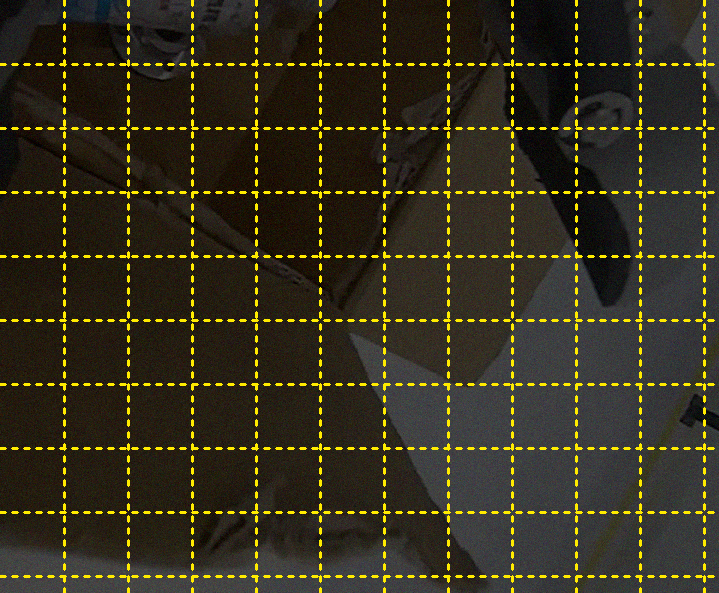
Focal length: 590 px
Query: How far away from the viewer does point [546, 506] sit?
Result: The photo places point [546, 506] at a depth of 7.2 feet.
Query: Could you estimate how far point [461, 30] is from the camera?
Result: Point [461, 30] lies at roughly 0.9 feet from the camera.
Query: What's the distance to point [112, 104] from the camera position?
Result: The distance from the camera to point [112, 104] comes out to 1.0 feet.
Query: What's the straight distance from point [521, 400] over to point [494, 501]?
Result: From point [521, 400] to point [494, 501] it is 1.2 feet.
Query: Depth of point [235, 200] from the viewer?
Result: From where the picture was taken, point [235, 200] is about 1.1 feet away.
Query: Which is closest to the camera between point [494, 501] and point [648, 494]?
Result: Depth-wise, of point [494, 501] and point [648, 494], the nearer is point [494, 501].
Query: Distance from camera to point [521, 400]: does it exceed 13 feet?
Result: No.
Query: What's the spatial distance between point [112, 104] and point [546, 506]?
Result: The 3D distance between point [112, 104] and point [546, 506] comes to 7.3 feet.
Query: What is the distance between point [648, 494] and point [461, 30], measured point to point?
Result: Going straight from point [648, 494] to point [461, 30] covers 9.4 feet.
